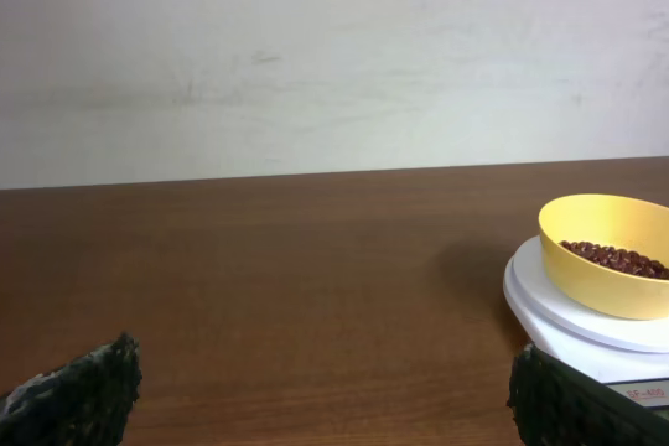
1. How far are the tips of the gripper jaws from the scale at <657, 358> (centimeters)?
29.2 cm
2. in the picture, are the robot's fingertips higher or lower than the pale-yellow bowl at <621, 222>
lower
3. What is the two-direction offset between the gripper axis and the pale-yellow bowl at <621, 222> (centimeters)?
right: 25.1 cm, then down: 7.8 cm
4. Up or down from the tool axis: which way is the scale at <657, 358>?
down
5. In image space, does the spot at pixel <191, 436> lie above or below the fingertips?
below
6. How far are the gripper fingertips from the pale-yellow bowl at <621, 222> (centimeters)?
35.6 cm
